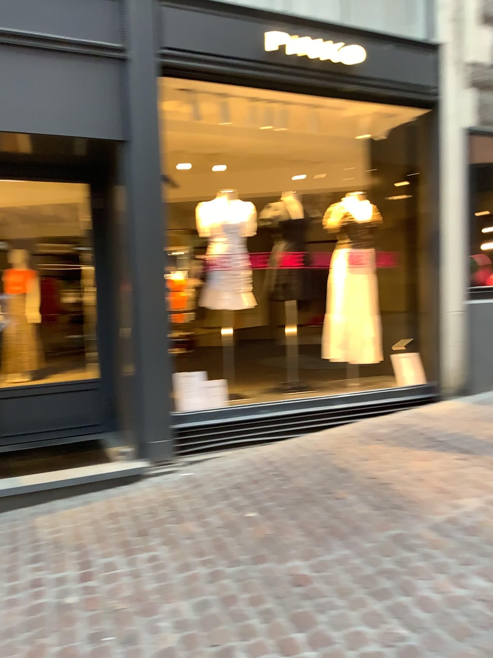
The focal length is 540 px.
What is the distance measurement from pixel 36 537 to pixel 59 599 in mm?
727

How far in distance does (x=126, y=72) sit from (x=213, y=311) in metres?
1.83

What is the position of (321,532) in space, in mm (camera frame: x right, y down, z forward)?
(381, 1060, 2746)

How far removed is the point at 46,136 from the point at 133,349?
154 cm

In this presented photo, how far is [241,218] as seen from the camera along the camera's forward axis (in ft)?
14.3

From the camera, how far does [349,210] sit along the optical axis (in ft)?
15.9

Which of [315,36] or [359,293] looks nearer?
[315,36]

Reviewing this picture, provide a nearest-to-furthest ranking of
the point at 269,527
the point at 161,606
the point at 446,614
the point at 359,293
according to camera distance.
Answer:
the point at 446,614, the point at 161,606, the point at 269,527, the point at 359,293

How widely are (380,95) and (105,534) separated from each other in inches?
155

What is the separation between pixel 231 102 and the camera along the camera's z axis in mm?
4355

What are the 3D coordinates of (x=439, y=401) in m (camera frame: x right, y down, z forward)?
(1.71, 0.70, 4.80)

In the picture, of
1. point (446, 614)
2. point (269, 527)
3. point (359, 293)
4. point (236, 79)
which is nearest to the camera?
point (446, 614)

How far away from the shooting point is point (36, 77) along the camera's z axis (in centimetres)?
349

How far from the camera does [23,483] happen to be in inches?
139

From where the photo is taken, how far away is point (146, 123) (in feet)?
12.2

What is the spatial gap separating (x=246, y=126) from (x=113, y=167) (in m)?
1.26

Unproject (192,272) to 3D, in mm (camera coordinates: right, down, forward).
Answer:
(-422, -393, 4340)

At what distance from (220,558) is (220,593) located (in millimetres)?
298

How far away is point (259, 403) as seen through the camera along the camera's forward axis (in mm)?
4309

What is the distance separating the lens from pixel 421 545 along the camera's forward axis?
2.51 meters

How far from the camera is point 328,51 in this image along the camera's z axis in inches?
168

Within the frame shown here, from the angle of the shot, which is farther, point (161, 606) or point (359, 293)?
point (359, 293)

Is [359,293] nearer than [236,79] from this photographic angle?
No
